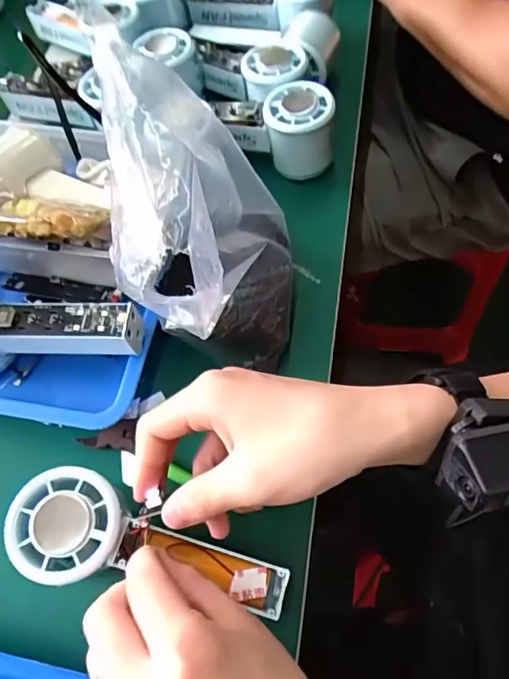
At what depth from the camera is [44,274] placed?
0.384 m

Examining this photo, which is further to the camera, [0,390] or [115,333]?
[0,390]

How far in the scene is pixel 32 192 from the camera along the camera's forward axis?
359mm

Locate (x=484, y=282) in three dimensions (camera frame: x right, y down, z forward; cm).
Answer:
(44.2, -10.9, 94.5)

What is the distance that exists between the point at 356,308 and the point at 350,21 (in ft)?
1.650

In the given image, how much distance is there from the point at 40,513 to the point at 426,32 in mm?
555

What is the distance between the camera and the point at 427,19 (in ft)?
1.630

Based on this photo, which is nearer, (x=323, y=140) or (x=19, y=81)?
(x=323, y=140)

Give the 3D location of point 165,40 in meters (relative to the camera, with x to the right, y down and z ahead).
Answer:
(-0.079, -0.267, 0.438)

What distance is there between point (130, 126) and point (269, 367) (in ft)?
0.597

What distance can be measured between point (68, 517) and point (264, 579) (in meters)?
0.111

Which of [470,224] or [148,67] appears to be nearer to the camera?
[148,67]

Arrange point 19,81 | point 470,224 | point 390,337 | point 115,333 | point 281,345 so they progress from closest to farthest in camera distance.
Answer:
1. point 115,333
2. point 281,345
3. point 19,81
4. point 470,224
5. point 390,337

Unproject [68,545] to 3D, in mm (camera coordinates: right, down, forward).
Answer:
(-96, 106, 253)

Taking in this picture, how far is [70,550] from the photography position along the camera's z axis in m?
0.253

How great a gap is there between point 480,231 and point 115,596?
1.988 ft

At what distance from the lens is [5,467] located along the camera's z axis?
357 millimetres

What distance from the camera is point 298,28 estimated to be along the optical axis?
486 mm

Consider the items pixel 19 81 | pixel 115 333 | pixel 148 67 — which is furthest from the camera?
pixel 19 81

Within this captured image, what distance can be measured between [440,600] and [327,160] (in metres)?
0.350

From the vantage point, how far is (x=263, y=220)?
1.226 ft

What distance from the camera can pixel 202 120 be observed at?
0.946 ft

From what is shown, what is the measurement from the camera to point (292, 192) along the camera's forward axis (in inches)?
17.11
